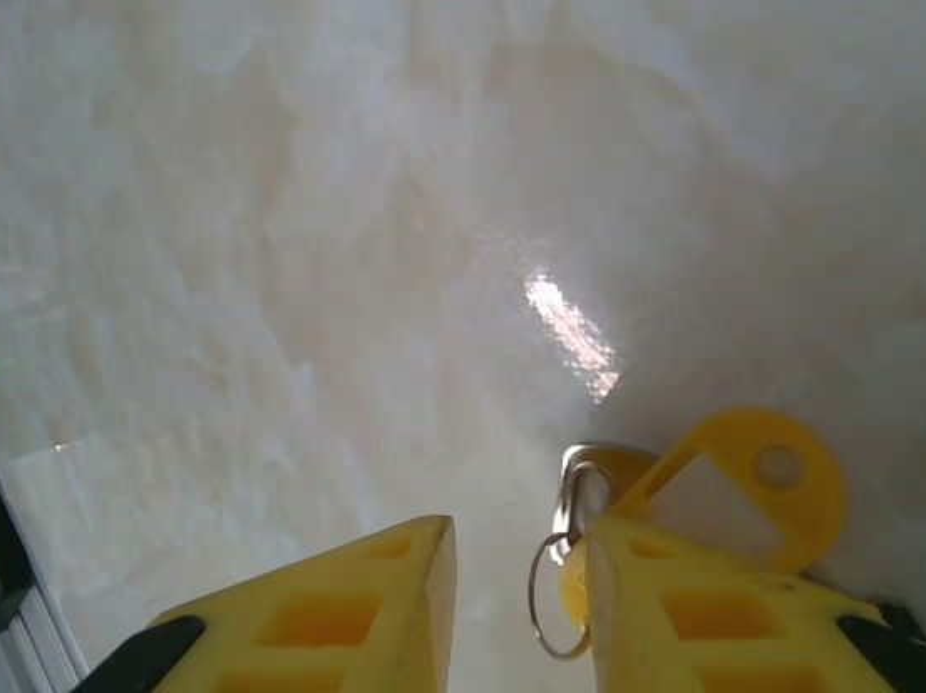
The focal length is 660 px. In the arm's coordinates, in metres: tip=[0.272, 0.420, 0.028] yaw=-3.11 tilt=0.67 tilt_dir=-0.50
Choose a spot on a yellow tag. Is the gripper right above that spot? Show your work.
Yellow tag: pixel (752, 476)
Going straight down, the gripper lands at: (573, 508)
Offset right in the picture ≈ 0.027 m
Offset up in the picture ≈ 0.012 m
Picture right, in the arm's axes = (cos(yaw), sin(yaw)) = (cos(-3.11), sin(-3.11)) = (-1.000, -0.032)
Picture up, in the arm's axes = (-sin(yaw), cos(yaw)) = (0.032, -1.000)
Move = offset right * picture right + offset up * picture up = 0.027 * (-1.000, -0.032) + 0.012 * (0.032, -1.000) = (-0.027, -0.013) m
Goal = tip + move = (0.272, 0.420) + (-0.027, -0.013) = (0.245, 0.407) m
Distance to move = sqrt((-0.027)^2 + (-0.013)^2) = 0.030 m
Lined up (within 0.02 m)? 0.030 >= 0.02, so no
